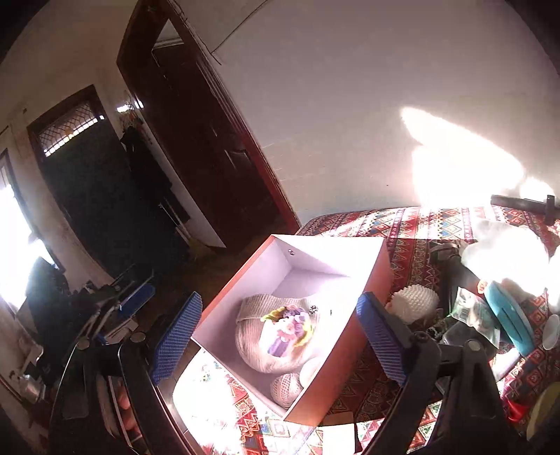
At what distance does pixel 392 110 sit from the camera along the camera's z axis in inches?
18.02

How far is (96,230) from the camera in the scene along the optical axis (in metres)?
1.293

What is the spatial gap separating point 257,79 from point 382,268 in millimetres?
717

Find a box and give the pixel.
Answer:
(364, 329)

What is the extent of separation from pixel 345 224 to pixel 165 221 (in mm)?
1560

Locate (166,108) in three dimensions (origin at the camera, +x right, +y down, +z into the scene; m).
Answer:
(-0.704, -0.788, 1.075)

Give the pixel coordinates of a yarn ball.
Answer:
(285,389)

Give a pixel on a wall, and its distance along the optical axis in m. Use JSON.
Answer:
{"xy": [333, 123], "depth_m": 0.597}

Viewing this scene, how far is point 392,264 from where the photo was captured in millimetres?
425

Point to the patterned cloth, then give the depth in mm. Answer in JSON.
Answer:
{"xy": [420, 224], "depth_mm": 471}

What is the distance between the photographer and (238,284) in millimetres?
469

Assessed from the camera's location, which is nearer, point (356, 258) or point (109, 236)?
point (356, 258)

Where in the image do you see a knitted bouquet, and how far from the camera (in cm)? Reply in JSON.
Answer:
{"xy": [287, 329], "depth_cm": 34.8}

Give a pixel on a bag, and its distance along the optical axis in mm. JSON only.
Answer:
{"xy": [256, 349], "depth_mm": 354}

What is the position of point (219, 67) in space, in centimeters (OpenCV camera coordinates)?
(-22.9, -66.0, 65.5)

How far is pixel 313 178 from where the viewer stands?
31.10 inches

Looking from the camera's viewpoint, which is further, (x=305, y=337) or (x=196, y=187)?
(x=196, y=187)

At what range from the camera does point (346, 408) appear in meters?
0.234

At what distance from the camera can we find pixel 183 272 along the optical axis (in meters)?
1.798

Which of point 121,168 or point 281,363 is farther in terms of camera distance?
point 121,168

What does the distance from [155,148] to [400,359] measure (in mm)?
1625

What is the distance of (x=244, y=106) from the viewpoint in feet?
2.424

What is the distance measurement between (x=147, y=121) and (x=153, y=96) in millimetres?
182
